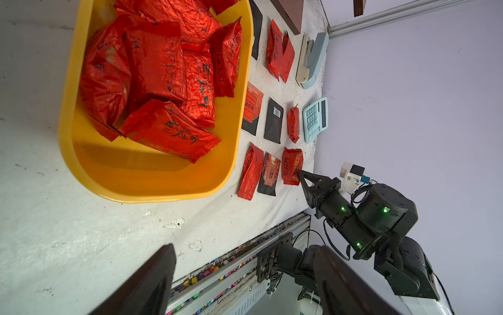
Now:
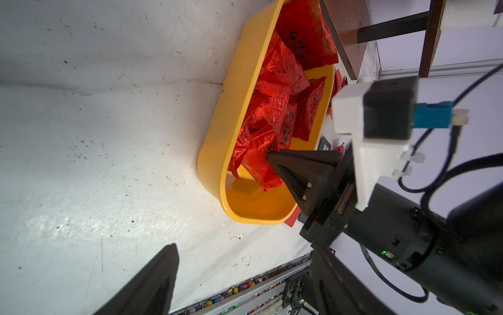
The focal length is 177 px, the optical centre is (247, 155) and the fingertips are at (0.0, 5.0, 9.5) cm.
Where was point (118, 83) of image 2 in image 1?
out of view
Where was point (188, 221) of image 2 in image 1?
[82, 218]
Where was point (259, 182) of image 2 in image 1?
[181, 157]
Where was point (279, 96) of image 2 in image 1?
[168, 48]
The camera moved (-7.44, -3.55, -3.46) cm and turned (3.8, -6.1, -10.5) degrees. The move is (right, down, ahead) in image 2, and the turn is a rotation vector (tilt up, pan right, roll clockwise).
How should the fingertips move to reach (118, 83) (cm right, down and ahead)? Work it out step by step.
Same point in image 1: out of view, so can't triangulate
Estimated depth ≈ 14.3 cm
Right of the camera ≈ -10.4 cm
Down from the camera ≈ -5.5 cm
Offset = (right, down, depth) − fingertips = (-10.4, -5.5, 14.3) − (0.0, 5.0, 9.5) = (-10.4, -10.5, 4.8) cm
Between the fingers? no
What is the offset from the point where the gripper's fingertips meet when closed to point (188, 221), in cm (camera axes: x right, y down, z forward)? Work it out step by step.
Same point in image 1: (82, 218)
Lens distortion: small
With the camera's turn undone = (82, 218) rotated by (-3.8, 6.1, 10.5) degrees = (103, 198)
Disparity in x = 103 − 188 = -85 px
Pixels from centre = 103 − 247 = -144 px
Depth = (focal length × move right − pixels from centre × move ahead) ÷ disparity = (177 × (-7.44) − (-144) × (-3.46)) ÷ (-85) = (-1316.88 − 498.24) ÷ (-85) = -1815.12 ÷ (-85) = 21.4 cm
Right of the camera ≈ -7.1 cm
Down from the camera ≈ 7.5 cm
Offset = (right, down, depth) − fingertips = (-7.1, 7.5, 21.4) − (0.0, 5.0, 9.5) = (-7.1, 2.5, 11.9) cm
Between the fingers? no
